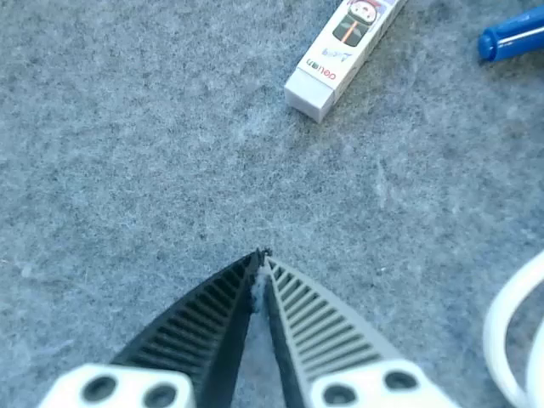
closer: the spot at pixel x=346, y=312 or the spot at pixel x=98, y=70: spot at pixel x=346, y=312
point-to-point distance the spot at pixel x=84, y=132–the spot at pixel x=529, y=167 (meters): 0.163
camera depth of the spot at pixel x=441, y=314 (meters): 0.127
the spot at pixel x=529, y=167 observed depth (meters): 0.129
